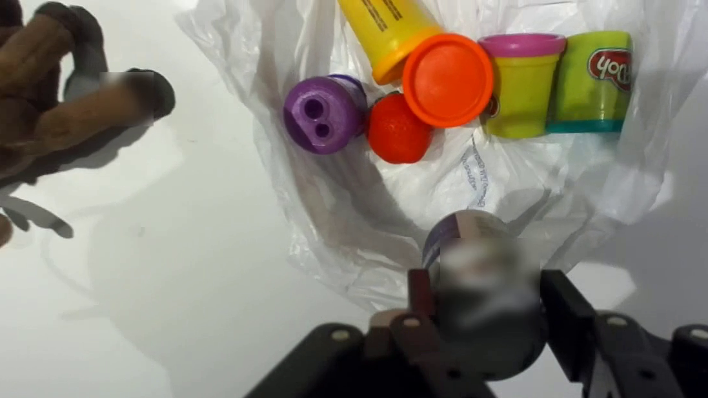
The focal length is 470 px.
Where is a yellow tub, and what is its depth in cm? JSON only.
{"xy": [385, 29], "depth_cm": 26.9}
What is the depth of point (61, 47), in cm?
31.5
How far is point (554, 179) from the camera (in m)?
0.32
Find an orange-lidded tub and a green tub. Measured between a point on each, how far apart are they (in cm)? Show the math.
Orange-lidded tub: at (447, 80), depth ≈ 26.8 cm
Green tub: at (592, 80), depth ≈ 26.7 cm
Gap in the image plane ≈ 8.1 cm
Depth gap = 26.8 − 26.7 = 0.1 cm
Straight-line distance = √(gap in the image plane² + depth gap²) = √(8.1² + 0.1²) = 8.1 cm
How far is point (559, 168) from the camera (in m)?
0.32
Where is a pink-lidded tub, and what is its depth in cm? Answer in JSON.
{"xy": [520, 89], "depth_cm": 27.2}
